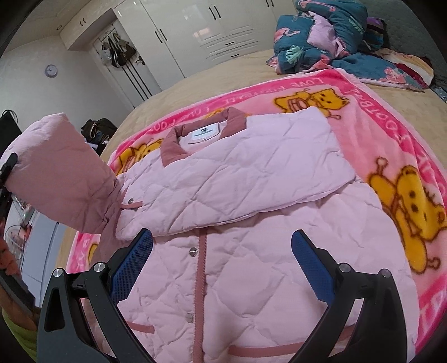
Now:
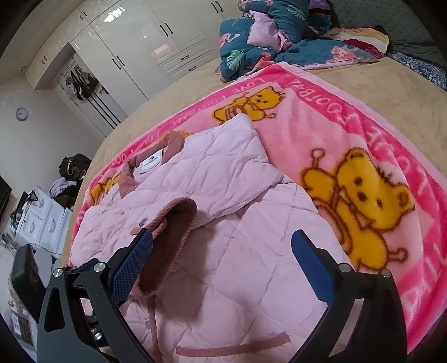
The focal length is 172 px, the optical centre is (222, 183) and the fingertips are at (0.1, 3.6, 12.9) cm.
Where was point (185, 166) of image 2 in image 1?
[261, 144]
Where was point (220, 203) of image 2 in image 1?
[306, 188]
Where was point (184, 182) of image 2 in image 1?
[262, 160]
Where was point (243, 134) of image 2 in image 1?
[323, 126]
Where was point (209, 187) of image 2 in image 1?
[294, 170]
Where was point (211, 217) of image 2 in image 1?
[294, 202]
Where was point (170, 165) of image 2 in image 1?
[238, 139]
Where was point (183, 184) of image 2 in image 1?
[260, 161]
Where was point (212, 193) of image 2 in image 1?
[297, 177]
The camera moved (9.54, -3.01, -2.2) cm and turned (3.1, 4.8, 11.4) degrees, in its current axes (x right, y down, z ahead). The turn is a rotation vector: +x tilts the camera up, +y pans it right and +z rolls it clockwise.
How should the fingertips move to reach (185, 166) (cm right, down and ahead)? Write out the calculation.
Match in image 1: (261, 144)
Lens distortion: small
Corrected for the turn = (261, 144) rotated by (-3.1, -4.8, -11.4) degrees = (239, 149)
Shift in x = 239 - 185 = 54 px
Pixels from centre = 239 - 222 = 17 px
Depth = (focal length × move right - pixels from centre × move ahead) / shift = (172 × 9.54 - 17 × (-2.2)) / 54 = (1640.88 - (-37.4)) / 54 = 1678.28 / 54 = 31.1 cm
Right of the camera = (x - centre x) × depth / focal length = (185 - 222) × 31.1 / 172 = -6.7 cm
Down from the camera = (y - centre y) × depth / focal length = (166 - 183) × 31.1 / 172 = -3.1 cm
From the fingertips = (right, down, depth) - fingertips = (-6.7, -3.1, 31.1) - (0.1, 3.6, 12.9) = (-6.8, -6.7, 18.2) cm
Between the fingers? no
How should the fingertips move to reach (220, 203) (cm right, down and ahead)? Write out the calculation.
Match in image 1: (306, 188)
Lens distortion: too large to triangulate
Depth ≈ 23.6 cm
Right of the camera = (x - centre x) × depth / focal length = (220 - 222) × 23.6 / 172 = -0.3 cm
Down from the camera = (y - centre y) × depth / focal length = (203 - 183) × 23.6 / 172 = 2.7 cm
From the fingertips = (right, down, depth) - fingertips = (-0.3, 2.7, 23.6) - (0.1, 3.6, 12.9) = (-0.4, -0.9, 10.7) cm
Between the fingers? no
